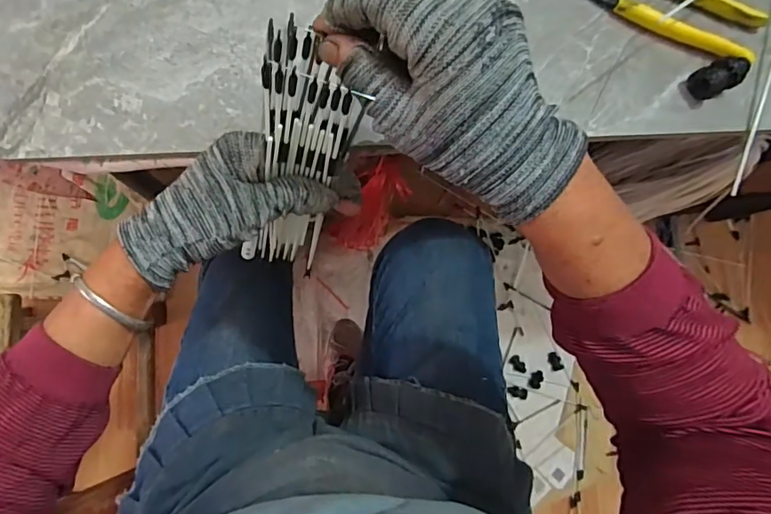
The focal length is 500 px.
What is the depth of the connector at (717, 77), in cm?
37.0
